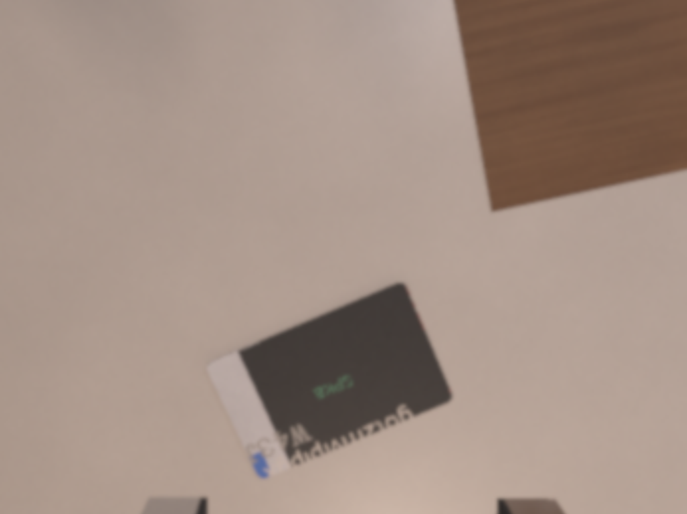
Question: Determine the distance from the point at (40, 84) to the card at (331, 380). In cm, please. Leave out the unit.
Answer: 15.9

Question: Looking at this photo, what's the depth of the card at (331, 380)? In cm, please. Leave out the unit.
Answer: 27.8

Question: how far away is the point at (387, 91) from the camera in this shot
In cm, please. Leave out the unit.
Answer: 25.8

